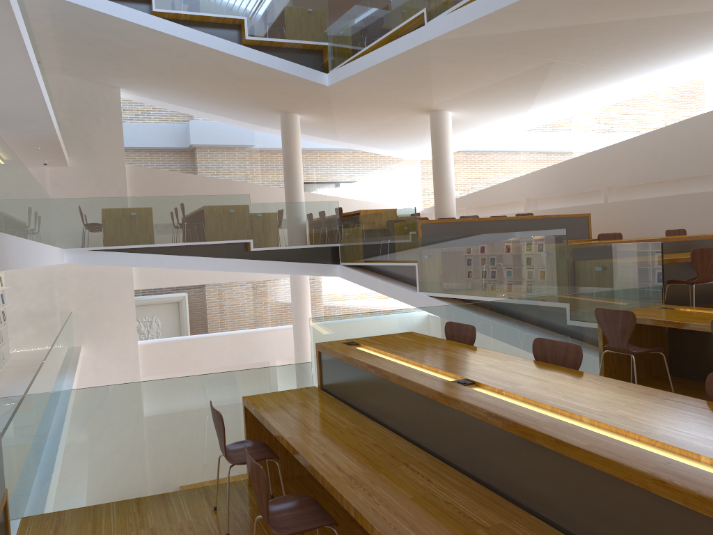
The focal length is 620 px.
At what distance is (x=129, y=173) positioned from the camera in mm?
13951

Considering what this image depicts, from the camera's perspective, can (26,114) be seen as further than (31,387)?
Yes

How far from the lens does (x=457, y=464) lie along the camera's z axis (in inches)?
104

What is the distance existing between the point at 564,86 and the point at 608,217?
2377mm

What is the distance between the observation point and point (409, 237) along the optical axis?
29.6 feet

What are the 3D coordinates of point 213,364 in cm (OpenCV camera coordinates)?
(-341, 232, 1472)

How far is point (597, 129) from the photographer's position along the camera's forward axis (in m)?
11.0

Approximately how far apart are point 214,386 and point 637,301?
141 inches

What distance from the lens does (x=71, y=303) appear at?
13.4 meters

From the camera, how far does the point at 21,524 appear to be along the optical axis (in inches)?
148

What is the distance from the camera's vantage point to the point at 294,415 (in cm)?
363

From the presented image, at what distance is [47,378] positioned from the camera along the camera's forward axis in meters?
7.03

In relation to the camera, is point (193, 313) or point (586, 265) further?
point (193, 313)

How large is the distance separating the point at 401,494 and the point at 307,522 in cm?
57

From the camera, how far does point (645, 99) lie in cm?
998

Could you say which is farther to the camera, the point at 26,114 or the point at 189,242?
the point at 189,242

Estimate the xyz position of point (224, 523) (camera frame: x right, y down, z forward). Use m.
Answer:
(-0.77, 1.50, 3.62)

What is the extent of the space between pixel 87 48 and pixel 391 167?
8065mm

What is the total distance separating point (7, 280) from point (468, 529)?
13.4m

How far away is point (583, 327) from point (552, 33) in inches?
175

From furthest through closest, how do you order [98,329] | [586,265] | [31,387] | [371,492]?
[98,329]
[586,265]
[31,387]
[371,492]

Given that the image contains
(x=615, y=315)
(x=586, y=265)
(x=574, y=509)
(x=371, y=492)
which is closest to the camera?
(x=574, y=509)

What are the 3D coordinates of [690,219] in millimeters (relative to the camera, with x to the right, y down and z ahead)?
(4990, -723, 9228)
